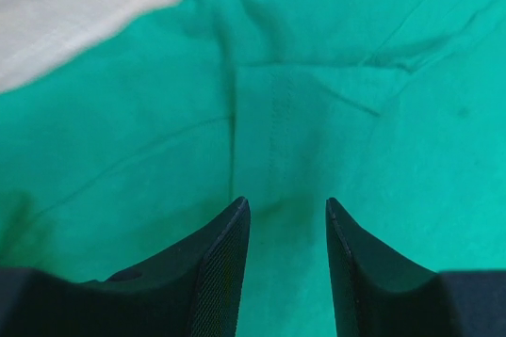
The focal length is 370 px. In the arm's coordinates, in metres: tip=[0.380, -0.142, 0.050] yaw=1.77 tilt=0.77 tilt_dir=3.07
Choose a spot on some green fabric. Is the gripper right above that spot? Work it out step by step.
Green fabric: pixel (406, 73)
Going straight down, the gripper lands at: (273, 190)
Offset right in the picture ≈ 0.067 m
Offset up in the picture ≈ 0.056 m
Picture right, in the arm's axes = (cos(yaw), sin(yaw)) = (cos(1.77), sin(1.77)) = (-0.198, 0.980)
Picture up, in the arm's axes = (-sin(yaw), cos(yaw)) = (-0.980, -0.198)
Move = offset right × picture right + offset up × picture up = 0.067 × (-0.198, 0.980) + 0.056 × (-0.980, -0.198) = (-0.068, 0.055) m
Target = tip + move = (0.380, -0.142) + (-0.068, 0.055) = (0.312, -0.087) m
Distance to move = √((-0.068)² + 0.055²) = 0.087 m
Lined up (within 0.02 m)? 0.087 ≥ 0.02, so no
